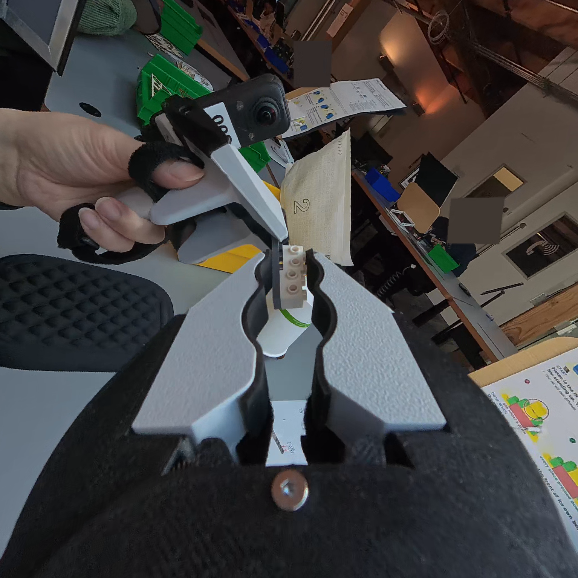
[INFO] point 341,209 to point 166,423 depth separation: 0.493 m.
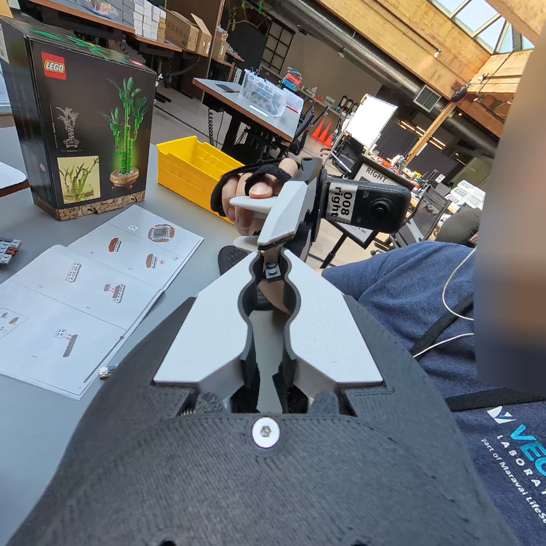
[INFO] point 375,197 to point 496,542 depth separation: 0.185 m.
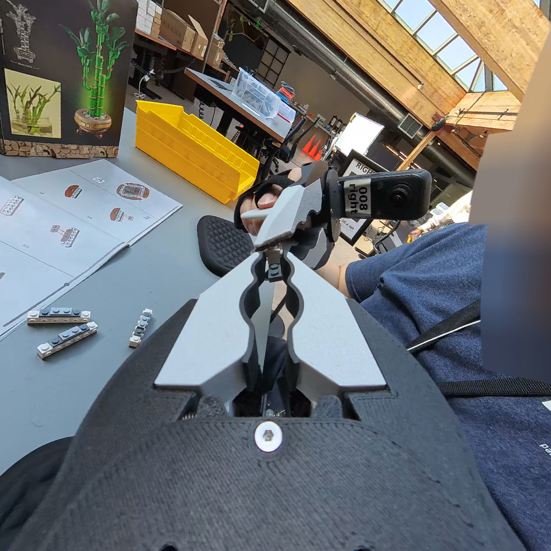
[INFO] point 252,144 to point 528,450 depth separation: 1.712 m.
